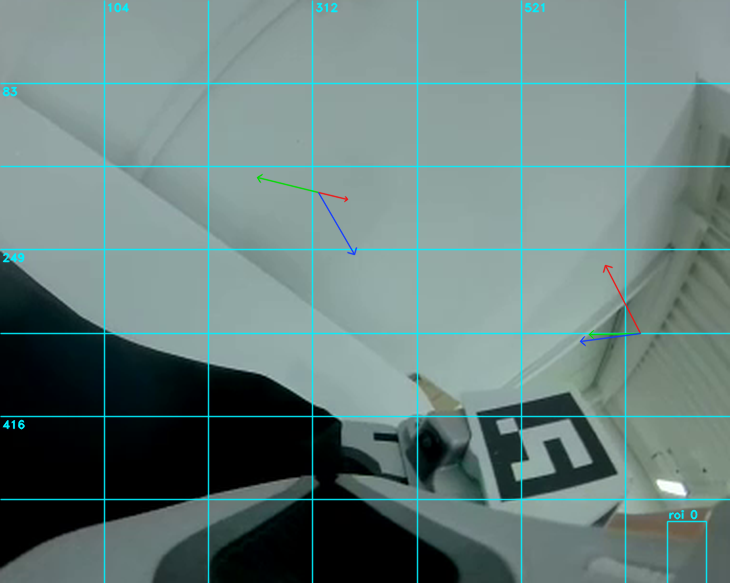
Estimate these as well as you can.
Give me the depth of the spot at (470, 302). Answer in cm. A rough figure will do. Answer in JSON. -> {"value_cm": 94}
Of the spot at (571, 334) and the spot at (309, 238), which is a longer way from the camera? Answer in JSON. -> {"value": "spot at (571, 334)"}
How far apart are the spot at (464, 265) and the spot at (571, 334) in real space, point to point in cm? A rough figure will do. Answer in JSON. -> {"value_cm": 126}
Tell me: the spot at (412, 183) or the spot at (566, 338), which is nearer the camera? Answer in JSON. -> {"value": "spot at (412, 183)"}
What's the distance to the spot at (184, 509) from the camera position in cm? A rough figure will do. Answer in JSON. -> {"value_cm": 6}
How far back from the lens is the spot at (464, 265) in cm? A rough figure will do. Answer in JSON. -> {"value_cm": 82}
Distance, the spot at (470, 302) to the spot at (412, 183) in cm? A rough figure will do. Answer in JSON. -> {"value_cm": 49}
